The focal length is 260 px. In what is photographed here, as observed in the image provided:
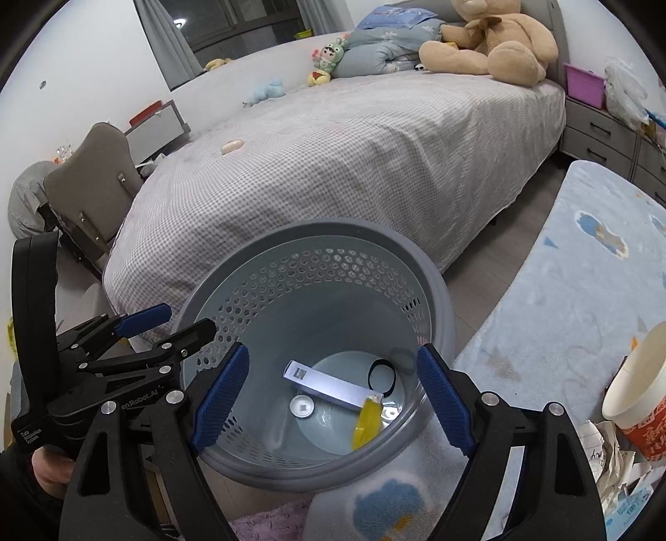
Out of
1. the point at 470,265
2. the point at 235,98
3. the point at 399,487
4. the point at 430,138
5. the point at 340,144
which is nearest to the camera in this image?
the point at 399,487

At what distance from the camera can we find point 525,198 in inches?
32.53

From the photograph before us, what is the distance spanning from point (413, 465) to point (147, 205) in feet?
1.939

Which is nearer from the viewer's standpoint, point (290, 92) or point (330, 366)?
point (330, 366)

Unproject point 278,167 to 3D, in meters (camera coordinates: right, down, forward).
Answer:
(-0.077, -0.157, 0.328)

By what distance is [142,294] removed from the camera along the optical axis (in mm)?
288

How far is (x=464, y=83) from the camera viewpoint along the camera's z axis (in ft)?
1.672

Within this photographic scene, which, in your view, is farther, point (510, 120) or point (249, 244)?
point (510, 120)

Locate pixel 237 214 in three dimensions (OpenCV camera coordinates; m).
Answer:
(-0.125, -0.085, 0.310)

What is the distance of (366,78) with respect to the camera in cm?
94.5

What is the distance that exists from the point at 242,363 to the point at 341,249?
204mm

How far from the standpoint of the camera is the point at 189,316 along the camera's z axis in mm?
245

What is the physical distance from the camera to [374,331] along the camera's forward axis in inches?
14.56

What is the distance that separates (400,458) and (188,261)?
1.066 feet

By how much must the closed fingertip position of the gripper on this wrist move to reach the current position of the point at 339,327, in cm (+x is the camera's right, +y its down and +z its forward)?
(0.8, 4.0, 26.8)

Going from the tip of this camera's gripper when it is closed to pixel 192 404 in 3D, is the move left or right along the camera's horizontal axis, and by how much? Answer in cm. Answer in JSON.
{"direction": "left", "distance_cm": 5.1}

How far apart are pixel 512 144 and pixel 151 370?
865 millimetres

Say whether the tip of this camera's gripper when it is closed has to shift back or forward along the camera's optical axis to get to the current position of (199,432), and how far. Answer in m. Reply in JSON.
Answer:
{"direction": "back", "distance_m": 0.066}

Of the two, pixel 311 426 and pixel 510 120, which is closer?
pixel 311 426

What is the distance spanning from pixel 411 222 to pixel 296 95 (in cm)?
98.9

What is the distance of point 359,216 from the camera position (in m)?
0.391

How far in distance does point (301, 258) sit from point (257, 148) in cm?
25.1

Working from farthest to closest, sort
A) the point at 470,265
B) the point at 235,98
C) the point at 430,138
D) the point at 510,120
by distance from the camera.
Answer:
the point at 235,98 > the point at 470,265 > the point at 510,120 > the point at 430,138

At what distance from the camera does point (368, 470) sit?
118mm

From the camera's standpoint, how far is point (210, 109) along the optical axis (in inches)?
48.71

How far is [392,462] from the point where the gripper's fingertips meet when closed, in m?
0.085

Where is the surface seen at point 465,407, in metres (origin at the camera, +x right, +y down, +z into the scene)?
(0.046, 0.045, 0.072)
